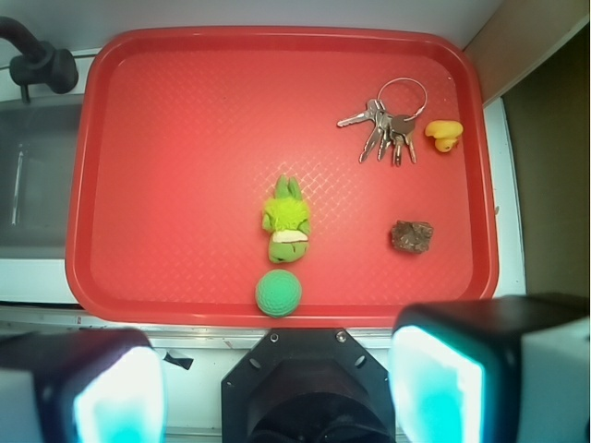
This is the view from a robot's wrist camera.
Q: Based on this photo, what's the distance between point <478, 77> and point <355, 154>?
(A) 0.162 m
(B) 0.264 m
A: A
Q: What's the distance between point <236, 382> and point <283, 250>?
(A) 0.119 m
(B) 0.226 m
A: A
Q: How far is point <236, 382> from where the picture was taken?
(A) 0.255 m
(B) 0.361 m
(C) 0.511 m
A: A
Q: Please give distance of point <211, 55> from point <314, 57>.
(A) 0.156 m
(B) 0.226 m
(C) 0.108 m
(D) 0.075 m
A: C
Q: Work out how far point <478, 77> is from the camera's viewpoint.
(A) 0.214 m
(B) 0.308 m
(C) 0.148 m
(D) 0.444 m
A: B
Q: So how far away from us is point <211, 55> in this picture?
(A) 0.313 m
(B) 0.568 m
A: A
Q: Judging by depth only, is point <283, 250> nearer to the viewer than point <405, 54>?
(A) No
(B) Yes
A: B
Q: Say the depth of point <355, 154>.
(A) 0.144 m
(B) 0.306 m
A: B
